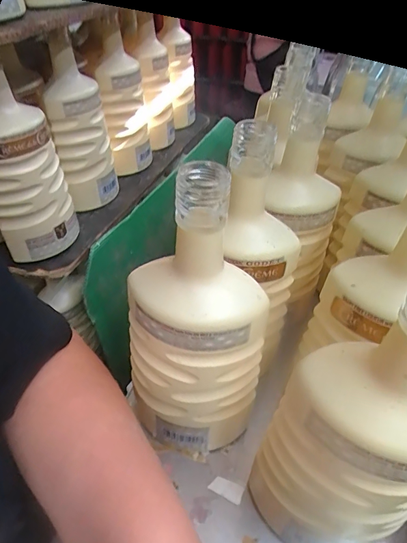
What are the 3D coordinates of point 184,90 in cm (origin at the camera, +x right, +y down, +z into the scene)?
(-3.5, -32.1, 69.2)

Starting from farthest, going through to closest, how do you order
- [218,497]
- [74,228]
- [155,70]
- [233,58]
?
[233,58]
[155,70]
[74,228]
[218,497]

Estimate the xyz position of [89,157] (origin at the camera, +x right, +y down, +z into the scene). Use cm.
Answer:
(-15.6, -15.5, 53.2)

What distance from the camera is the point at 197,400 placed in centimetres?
29.0

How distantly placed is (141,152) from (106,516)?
563mm

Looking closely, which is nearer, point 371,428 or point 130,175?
point 371,428

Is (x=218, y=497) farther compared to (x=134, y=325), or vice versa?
(x=218, y=497)

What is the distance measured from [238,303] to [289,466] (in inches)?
4.33

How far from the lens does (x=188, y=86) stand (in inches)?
27.45

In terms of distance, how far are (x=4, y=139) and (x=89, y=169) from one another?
14.6cm

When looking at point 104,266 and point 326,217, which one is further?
point 104,266

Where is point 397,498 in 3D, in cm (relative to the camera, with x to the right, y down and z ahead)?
(10.6, 12.4, 21.3)

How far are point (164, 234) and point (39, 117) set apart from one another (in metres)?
0.288

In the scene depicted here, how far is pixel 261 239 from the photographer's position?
29.1 centimetres

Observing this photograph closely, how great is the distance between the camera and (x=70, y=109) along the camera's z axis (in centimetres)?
48.1

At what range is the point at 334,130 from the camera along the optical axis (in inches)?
16.64

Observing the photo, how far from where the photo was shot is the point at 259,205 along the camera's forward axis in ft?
0.953

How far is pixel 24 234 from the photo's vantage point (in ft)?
1.561

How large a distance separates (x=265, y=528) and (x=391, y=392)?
7.54 inches

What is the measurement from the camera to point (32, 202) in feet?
1.493

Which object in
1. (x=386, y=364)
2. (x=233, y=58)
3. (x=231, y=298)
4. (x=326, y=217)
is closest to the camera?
(x=386, y=364)

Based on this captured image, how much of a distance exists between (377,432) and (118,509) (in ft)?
0.443

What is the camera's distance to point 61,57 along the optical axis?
473mm
